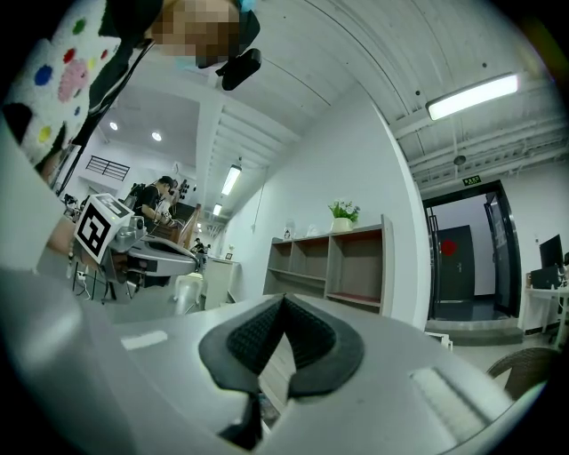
What's the depth to the spot at (305, 287)?
=> 835 millimeters
i need the depth for the plant
=> 613 millimeters
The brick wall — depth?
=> not found
The spot at (291, 113) to the spot at (356, 253), how far?
=> 1819 millimeters
